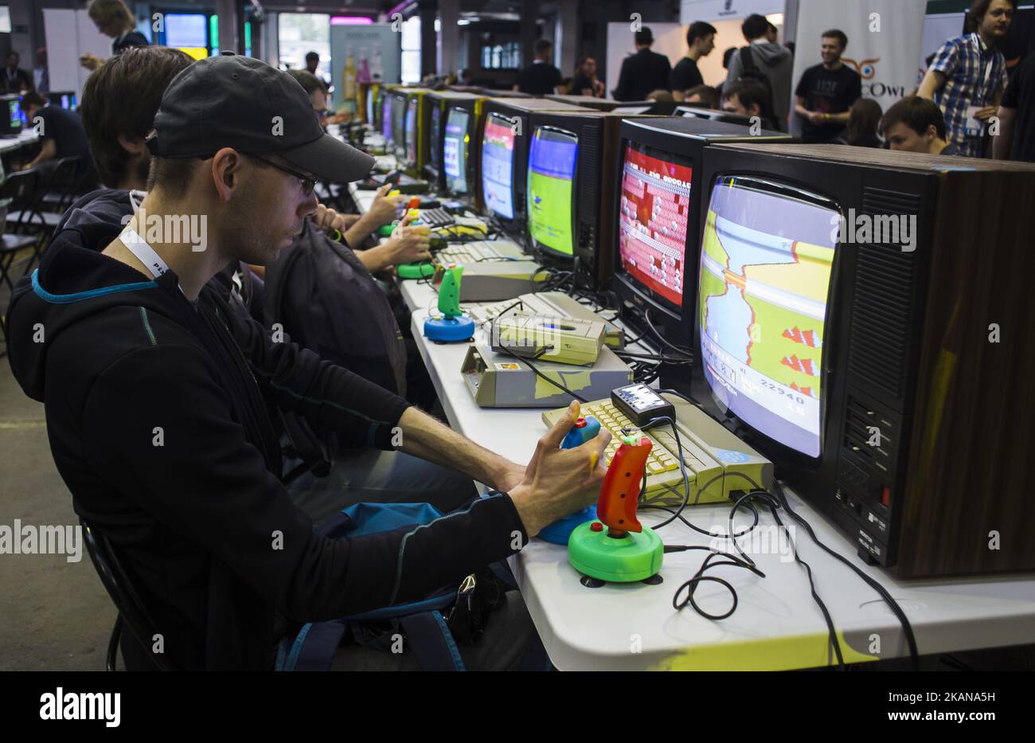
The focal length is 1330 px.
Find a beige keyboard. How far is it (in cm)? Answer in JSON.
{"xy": [700, 455], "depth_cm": 168.5}
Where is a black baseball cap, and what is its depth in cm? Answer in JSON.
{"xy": [249, 118], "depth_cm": 149.7}
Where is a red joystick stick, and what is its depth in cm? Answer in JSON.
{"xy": [621, 524], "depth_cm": 147.0}
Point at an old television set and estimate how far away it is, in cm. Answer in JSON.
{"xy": [663, 217], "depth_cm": 213.6}
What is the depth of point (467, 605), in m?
1.629
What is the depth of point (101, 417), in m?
1.371
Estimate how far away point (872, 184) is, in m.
1.439
